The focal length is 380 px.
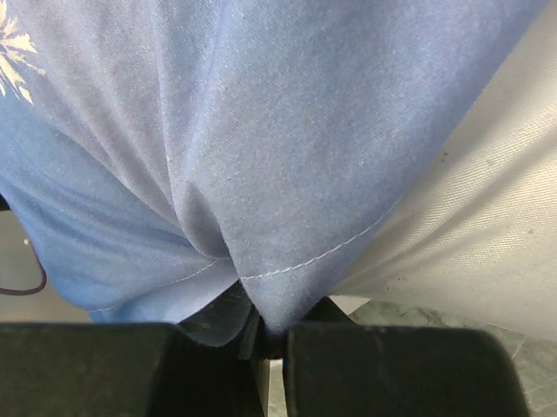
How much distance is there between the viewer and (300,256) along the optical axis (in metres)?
0.100

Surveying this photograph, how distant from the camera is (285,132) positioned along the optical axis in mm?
95

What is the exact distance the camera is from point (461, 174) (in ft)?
0.346

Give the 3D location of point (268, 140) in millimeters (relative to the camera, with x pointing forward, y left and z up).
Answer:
(95, 2, 17)

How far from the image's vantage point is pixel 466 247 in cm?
11.7

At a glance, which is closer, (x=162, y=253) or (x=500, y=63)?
(x=500, y=63)

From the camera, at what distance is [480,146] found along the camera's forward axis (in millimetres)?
101

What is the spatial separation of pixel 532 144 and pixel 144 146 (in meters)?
0.109

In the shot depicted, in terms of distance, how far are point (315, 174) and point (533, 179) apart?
0.211ft

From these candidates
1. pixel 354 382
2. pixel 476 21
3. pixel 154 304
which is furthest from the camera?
pixel 154 304

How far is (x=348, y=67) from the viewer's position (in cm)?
9.1

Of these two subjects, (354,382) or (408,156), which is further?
(408,156)

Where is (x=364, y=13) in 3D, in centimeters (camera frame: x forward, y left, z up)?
(8.8, -2.0, 4.6)

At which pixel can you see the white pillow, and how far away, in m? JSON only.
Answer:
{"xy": [498, 212], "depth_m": 0.110}

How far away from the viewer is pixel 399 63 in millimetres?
92

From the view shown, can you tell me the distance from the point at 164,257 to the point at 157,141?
4.4 centimetres

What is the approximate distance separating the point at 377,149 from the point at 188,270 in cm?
7.8

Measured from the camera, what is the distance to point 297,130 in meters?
0.094
